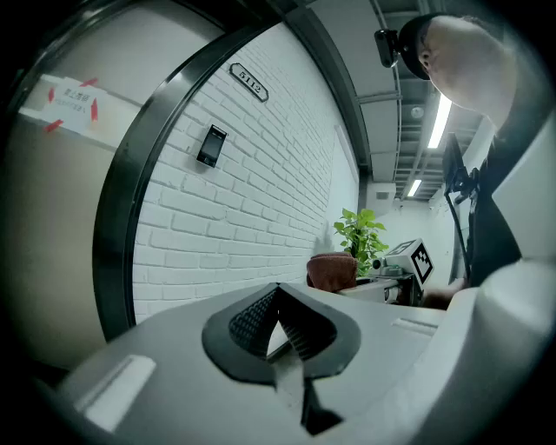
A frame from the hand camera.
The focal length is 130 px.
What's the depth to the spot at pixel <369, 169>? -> 322.7 cm
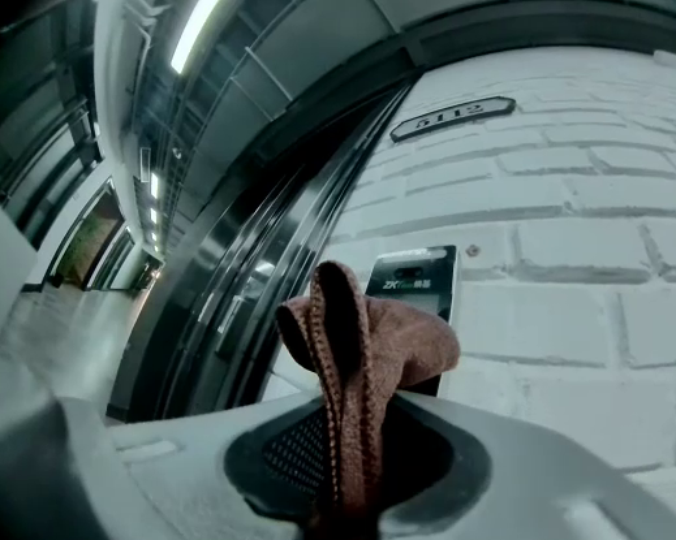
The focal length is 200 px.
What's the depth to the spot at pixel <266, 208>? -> 137.1 cm
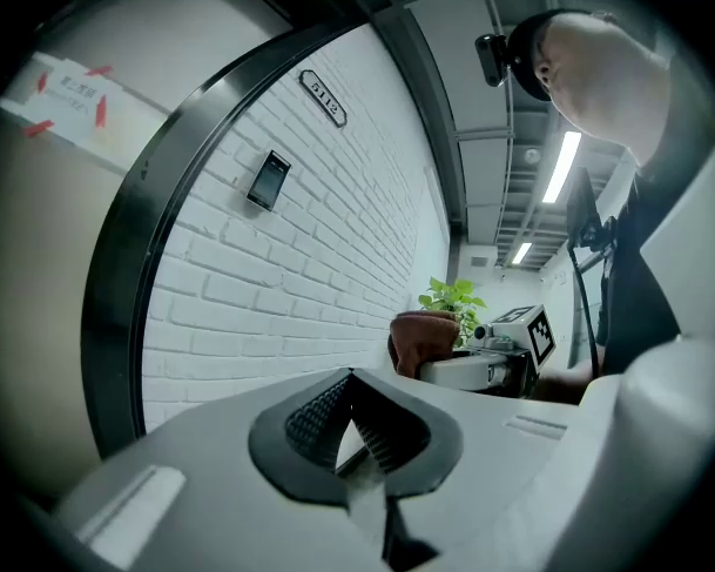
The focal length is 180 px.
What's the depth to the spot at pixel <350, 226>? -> 70.5 cm
